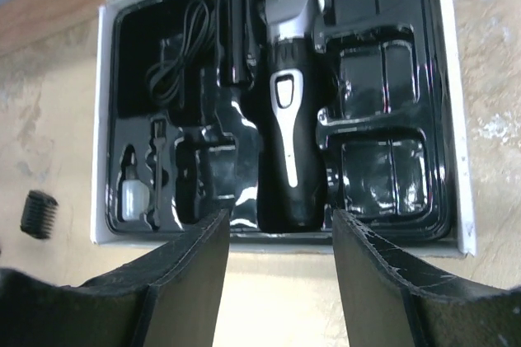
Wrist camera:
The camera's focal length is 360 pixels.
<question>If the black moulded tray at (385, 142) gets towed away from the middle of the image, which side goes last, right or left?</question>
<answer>left</answer>
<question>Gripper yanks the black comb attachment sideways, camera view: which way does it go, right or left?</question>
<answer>right</answer>
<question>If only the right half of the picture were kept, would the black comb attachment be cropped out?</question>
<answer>yes</answer>
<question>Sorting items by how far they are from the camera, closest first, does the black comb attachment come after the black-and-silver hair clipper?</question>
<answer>yes</answer>
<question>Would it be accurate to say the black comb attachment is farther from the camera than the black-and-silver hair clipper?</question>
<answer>yes</answer>
